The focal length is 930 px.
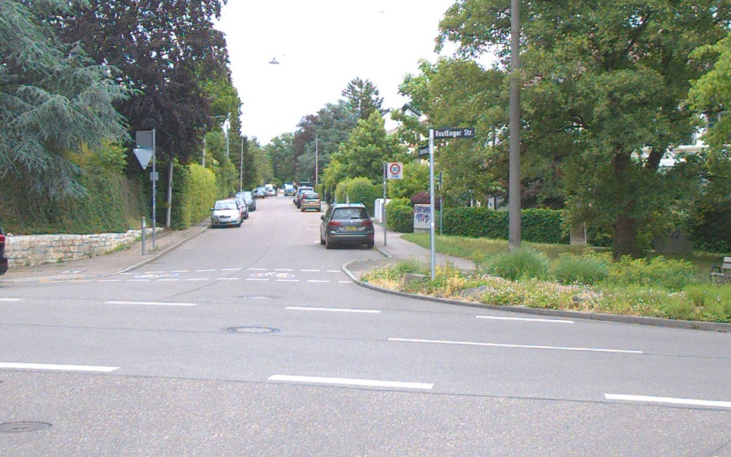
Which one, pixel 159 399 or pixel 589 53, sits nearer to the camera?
pixel 159 399

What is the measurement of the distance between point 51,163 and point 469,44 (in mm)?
13789

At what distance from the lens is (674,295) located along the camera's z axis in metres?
14.8

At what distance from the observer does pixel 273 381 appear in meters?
8.21

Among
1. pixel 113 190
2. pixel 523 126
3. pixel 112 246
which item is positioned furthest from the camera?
pixel 113 190

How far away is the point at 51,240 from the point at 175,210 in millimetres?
21370

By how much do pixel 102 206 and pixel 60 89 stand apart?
7.56m

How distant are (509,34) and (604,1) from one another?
5.05m

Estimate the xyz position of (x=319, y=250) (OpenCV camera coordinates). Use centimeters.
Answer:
(-163, 74, 3294)

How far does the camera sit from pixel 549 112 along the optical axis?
27.2 metres

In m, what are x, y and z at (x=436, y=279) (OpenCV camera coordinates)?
(1.33, 0.92, 17.60)

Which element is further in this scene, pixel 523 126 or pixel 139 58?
pixel 139 58

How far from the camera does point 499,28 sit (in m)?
31.1

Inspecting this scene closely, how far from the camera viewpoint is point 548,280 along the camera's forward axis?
16.9 metres

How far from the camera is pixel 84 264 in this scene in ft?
91.0

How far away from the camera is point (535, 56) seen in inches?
1043

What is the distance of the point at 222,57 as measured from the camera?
4434 centimetres

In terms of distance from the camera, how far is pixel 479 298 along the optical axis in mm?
16521

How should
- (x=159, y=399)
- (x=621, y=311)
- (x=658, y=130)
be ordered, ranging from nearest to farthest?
(x=159, y=399)
(x=621, y=311)
(x=658, y=130)

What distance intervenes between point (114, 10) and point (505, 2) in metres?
21.2

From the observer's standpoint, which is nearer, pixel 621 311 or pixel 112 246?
pixel 621 311

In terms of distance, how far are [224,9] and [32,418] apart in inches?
1528

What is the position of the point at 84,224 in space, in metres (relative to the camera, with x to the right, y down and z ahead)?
(-9.50, -0.13, 31.31)
